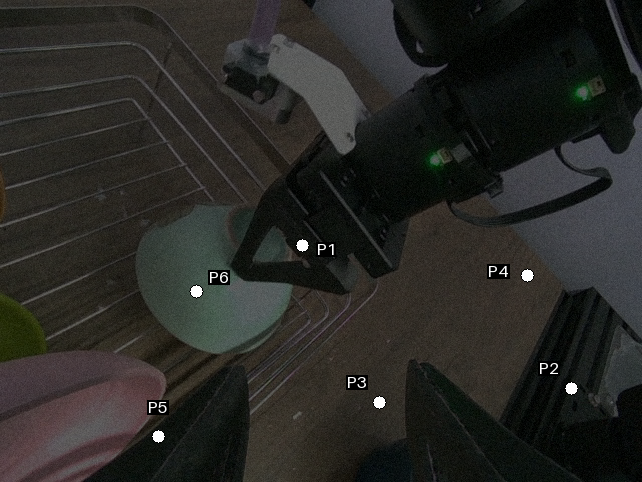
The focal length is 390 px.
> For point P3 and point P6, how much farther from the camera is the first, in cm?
Point P3 is farther by 12.0 cm.
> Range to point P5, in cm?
The depth is 6.0 cm.
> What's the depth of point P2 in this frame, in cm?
48.1 cm or so.
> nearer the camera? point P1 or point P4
It looks like point P1 is nearer.
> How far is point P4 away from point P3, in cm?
They're about 34.3 cm apart.
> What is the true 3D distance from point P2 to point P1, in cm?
Around 46.4 cm, point to point.
